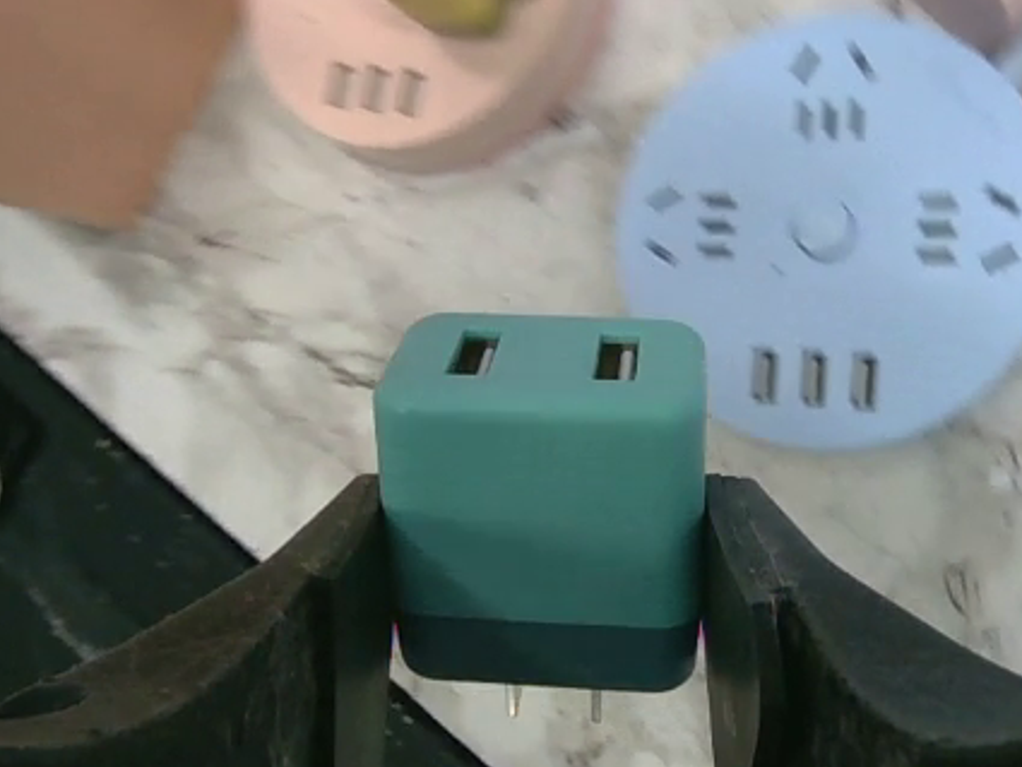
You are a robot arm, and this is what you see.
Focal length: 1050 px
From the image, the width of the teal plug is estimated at 4 cm.
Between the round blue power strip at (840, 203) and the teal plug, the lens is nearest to the teal plug.
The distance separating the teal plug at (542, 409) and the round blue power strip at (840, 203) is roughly 15 cm.
